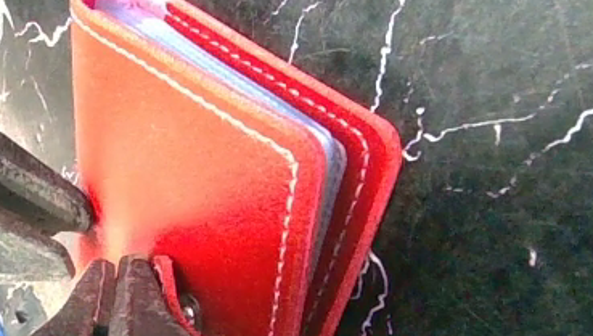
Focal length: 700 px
How far into the scene is the point at <302, 145>, counting from the camera? (in centimeters)
Answer: 9.5
What's the depth to the point at <225, 23>? (in centimeters)
Answer: 12.8
How far would I have to move to get from the point at <214, 188> to the point at <302, 145> in a straight line? (in centimeters)
Answer: 2.4
What distance is there between the point at <42, 259> and the point at <118, 145>? (in centimeters)
Answer: 3.3
depth from camera for the point at <169, 241>
(in centimeters)
Answer: 13.2
How far are the point at <169, 241> and the point at <425, 296> from each other? (in centimeters)
Answer: 4.8
